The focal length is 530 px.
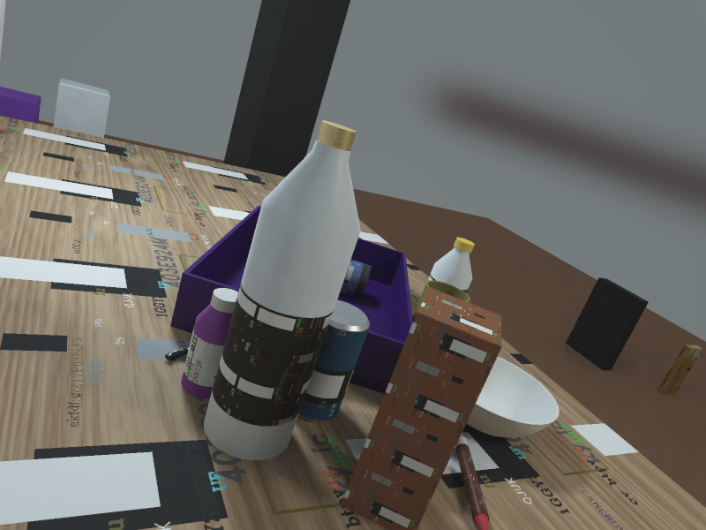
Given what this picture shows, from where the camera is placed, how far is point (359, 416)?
2.003 feet

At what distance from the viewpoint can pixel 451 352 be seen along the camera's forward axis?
1.348ft

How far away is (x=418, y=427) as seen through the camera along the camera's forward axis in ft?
1.425

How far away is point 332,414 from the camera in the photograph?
57.9 cm

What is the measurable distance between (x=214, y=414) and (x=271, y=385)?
7.3 cm

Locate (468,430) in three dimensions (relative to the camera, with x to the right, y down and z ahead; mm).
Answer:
(144, 206, 655)

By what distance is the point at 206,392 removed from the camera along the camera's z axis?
55.1 cm

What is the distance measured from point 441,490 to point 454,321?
0.725 feet

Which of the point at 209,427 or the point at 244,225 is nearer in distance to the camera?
the point at 209,427

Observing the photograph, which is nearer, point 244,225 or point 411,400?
point 411,400

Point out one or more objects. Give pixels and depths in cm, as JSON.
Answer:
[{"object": "box", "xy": [424, 410], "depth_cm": 42.9}, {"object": "bottle", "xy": [208, 344], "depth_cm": 53.1}, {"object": "marker", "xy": [471, 485], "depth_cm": 53.7}]

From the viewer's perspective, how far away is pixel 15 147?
3.675 feet

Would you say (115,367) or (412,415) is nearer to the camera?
(412,415)

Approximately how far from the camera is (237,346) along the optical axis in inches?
18.23

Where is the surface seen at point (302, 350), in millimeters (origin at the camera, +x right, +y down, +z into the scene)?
(-45, 75, 461)

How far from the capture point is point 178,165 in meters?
1.405

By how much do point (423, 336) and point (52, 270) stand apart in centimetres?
53.7

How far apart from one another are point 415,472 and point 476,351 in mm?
124
